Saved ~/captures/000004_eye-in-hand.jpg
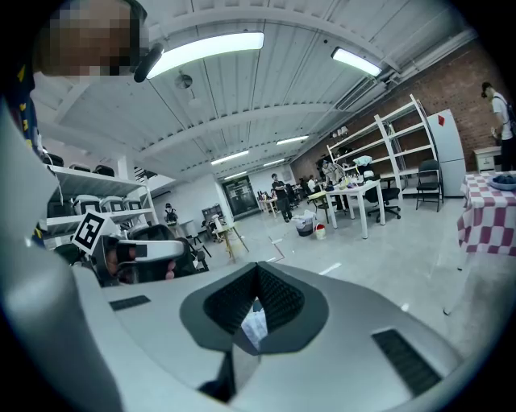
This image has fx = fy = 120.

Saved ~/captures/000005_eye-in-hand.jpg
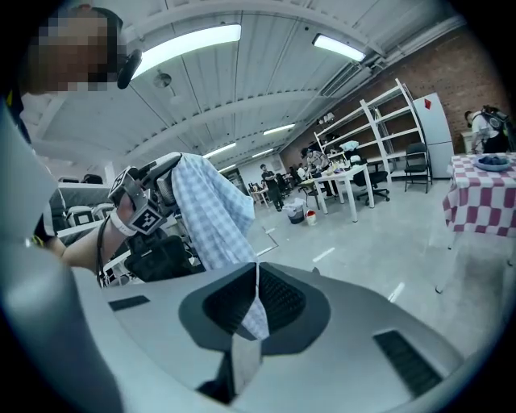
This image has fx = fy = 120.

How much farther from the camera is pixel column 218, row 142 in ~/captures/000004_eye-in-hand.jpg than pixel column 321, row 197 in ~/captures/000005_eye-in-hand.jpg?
97 cm
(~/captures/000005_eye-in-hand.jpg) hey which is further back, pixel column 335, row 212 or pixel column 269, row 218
pixel column 269, row 218
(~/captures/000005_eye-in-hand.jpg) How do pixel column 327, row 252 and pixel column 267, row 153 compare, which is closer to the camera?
pixel column 327, row 252
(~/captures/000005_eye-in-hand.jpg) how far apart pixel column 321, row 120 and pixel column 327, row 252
approx. 404 cm
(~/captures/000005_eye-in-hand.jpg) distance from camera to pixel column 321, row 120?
approx. 328 cm
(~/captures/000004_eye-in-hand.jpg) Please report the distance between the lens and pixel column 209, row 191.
approx. 467 cm
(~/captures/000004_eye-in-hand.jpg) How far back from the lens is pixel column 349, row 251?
approx. 140 cm
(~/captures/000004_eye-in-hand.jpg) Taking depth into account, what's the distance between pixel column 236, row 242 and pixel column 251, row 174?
approx. 289 cm
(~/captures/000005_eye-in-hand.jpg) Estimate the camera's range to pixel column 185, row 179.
approx. 24 cm
